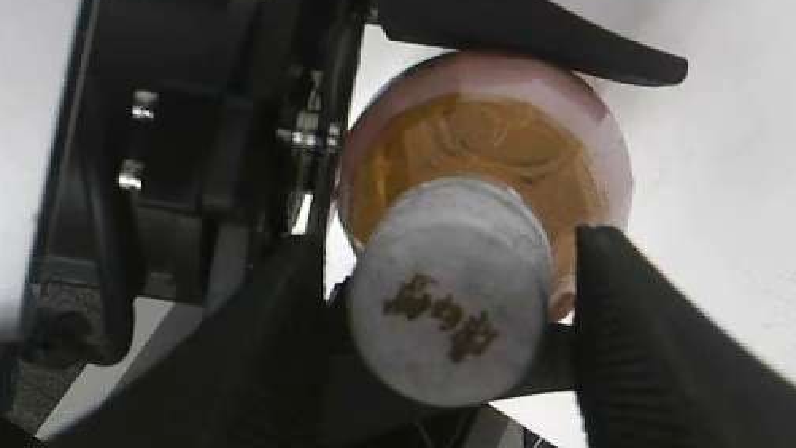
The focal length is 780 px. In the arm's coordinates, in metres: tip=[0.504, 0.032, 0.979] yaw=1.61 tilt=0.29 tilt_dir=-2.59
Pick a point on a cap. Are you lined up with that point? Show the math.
Cap: pixel (448, 316)
Going straight down, the gripper lands at: (452, 290)
Offset right in the image ≈ 0.002 m
Offset up in the image ≈ 0.003 m
Image right, in the arm's axes = (cos(yaw), sin(yaw)) = (cos(1.61), sin(1.61)) = (-0.039, 0.999)
Image up, in the arm's axes = (-sin(yaw), cos(yaw)) = (-0.999, -0.039)
Move = offset right × image right + offset up × image up = 0.002 × (-0.039, 0.999) + 0.003 × (-0.999, -0.039) = (-0.003, 0.002) m
New position = tip + move = (0.504, 0.032) + (-0.003, 0.002) = (0.501, 0.034) m
Distance to move = √((-0.003)² + 0.002²) = 0.004 m
Lined up (within 0.02 m)? 0.004 < 0.02, so yes
